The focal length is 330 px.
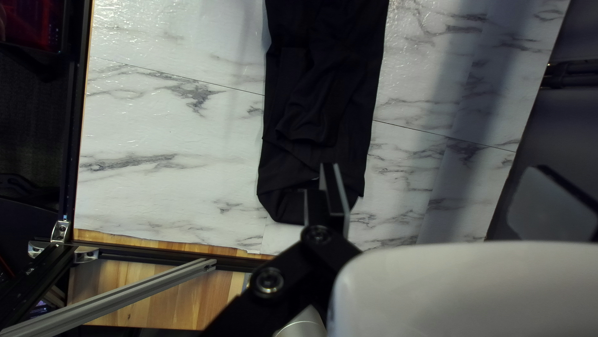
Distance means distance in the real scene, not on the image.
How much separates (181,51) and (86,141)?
200 millimetres

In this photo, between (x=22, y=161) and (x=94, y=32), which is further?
(x=22, y=161)

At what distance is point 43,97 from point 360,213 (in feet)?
3.960

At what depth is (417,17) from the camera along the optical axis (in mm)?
550

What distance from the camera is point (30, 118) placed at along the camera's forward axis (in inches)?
46.42

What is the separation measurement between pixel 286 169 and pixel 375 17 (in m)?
0.283

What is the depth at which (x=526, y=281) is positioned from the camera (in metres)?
0.070

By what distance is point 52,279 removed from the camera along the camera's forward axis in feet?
1.448

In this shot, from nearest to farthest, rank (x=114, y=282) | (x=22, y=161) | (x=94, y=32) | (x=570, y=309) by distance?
1. (x=570, y=309)
2. (x=94, y=32)
3. (x=114, y=282)
4. (x=22, y=161)

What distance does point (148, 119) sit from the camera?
1.672 feet

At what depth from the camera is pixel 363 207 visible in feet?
2.020

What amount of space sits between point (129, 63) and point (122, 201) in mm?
216

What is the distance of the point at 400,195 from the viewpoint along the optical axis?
0.624m

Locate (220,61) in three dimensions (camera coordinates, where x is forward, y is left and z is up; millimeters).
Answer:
(509, 107, 169)

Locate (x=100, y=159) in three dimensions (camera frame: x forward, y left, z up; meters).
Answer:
(0.510, 0.293, 0.017)

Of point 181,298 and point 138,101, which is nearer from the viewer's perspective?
point 138,101

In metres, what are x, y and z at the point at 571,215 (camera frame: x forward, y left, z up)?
(0.118, -0.101, -0.016)

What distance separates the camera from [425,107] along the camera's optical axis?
23.27 inches

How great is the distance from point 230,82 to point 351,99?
0.200 metres

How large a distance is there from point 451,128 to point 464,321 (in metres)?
0.620

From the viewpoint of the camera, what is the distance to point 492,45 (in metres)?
0.587

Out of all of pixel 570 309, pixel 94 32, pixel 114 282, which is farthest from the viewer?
pixel 114 282

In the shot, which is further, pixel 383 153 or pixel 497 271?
pixel 383 153
